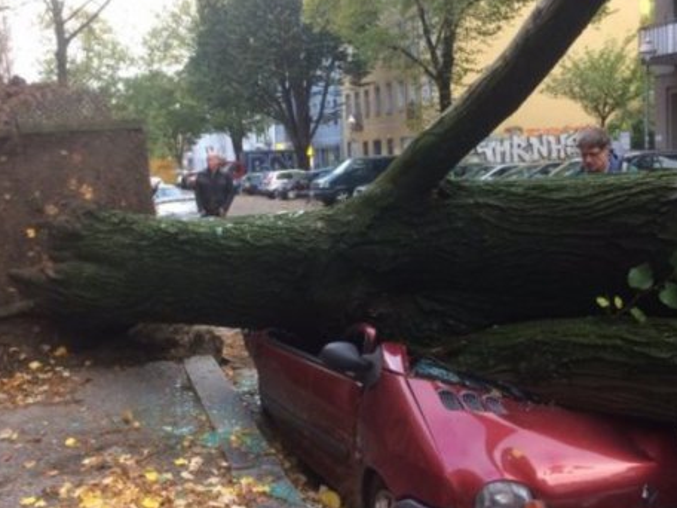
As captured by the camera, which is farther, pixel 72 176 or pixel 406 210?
pixel 72 176

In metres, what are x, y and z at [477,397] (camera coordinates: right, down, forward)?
(0.59, 0.61, 4.14)

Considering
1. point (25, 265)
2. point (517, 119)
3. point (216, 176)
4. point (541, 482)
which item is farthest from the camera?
point (517, 119)

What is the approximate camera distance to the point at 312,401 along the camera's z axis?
16.6 feet

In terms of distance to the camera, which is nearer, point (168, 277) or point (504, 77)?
point (504, 77)

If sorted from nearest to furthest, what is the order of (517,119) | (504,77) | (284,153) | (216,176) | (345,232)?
(504,77), (345,232), (216,176), (517,119), (284,153)

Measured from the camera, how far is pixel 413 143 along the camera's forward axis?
223 inches

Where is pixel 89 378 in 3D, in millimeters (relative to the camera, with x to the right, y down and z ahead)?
(-1983, 988, 7724)

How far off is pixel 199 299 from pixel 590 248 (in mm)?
2808

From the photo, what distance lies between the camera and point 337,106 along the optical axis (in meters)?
54.9

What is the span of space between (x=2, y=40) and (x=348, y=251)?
5784 millimetres

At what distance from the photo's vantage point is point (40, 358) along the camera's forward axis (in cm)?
790

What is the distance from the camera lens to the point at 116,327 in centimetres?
819

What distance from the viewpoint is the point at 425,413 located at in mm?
3977

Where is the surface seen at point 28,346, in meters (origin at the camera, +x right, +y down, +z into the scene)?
(-2.52, 0.76, 7.89)

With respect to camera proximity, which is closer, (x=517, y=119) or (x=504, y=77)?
(x=504, y=77)

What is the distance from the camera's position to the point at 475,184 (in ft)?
19.1

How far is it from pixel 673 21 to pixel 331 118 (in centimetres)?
2468

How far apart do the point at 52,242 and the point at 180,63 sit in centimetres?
4516

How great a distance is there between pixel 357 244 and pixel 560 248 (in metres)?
1.36

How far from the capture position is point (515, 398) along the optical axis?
14.1 feet

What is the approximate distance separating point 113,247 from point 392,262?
242 centimetres

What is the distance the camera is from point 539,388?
4.45 m
